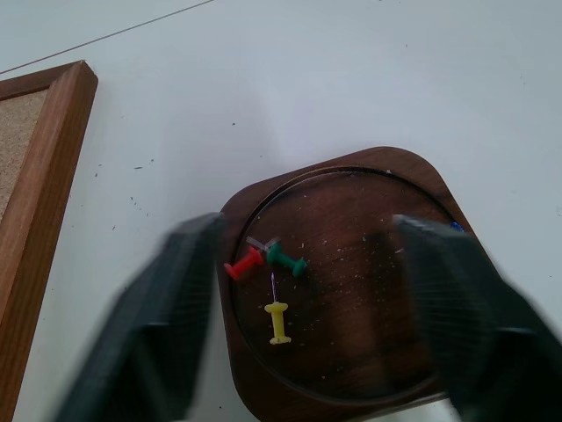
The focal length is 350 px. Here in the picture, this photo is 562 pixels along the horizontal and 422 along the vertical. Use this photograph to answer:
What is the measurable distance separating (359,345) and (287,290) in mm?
29

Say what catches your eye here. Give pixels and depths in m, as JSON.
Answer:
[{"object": "wooden tray", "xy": [342, 281], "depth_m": 0.118}]

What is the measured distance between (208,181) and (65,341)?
8.7cm

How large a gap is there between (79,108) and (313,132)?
0.457 ft

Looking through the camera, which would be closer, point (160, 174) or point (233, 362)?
point (233, 362)

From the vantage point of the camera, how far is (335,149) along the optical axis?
16.0cm

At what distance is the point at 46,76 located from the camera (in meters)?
0.220

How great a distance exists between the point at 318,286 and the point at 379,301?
0.021 metres

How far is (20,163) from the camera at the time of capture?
7.42 inches

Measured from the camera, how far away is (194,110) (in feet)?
0.630

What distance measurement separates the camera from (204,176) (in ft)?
0.545

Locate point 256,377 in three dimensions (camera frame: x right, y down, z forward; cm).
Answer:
(-0.6, 5.2, 10.8)

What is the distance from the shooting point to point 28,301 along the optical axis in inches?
5.52

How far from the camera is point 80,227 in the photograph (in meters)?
0.162

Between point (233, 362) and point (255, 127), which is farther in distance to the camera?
point (255, 127)

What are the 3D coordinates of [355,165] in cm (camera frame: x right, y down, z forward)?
(3.2, -1.8, 13.9)

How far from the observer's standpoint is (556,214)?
4.60 inches

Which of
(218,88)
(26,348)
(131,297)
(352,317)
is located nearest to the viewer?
(131,297)
